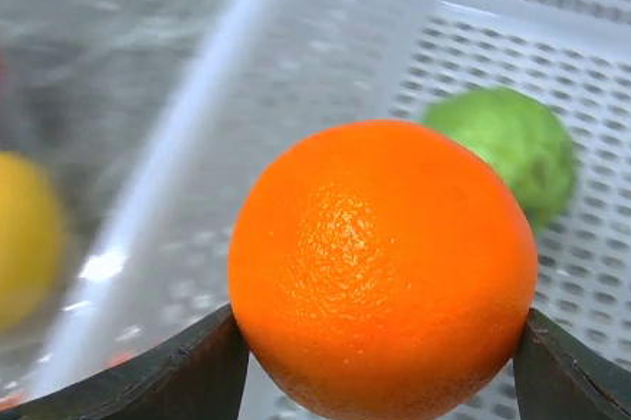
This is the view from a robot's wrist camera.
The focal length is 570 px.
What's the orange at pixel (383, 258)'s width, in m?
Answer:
0.069
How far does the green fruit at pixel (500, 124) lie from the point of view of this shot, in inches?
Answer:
9.0
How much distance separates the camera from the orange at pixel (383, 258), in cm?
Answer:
11.5
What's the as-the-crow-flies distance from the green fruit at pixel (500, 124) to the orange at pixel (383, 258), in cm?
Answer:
13.3
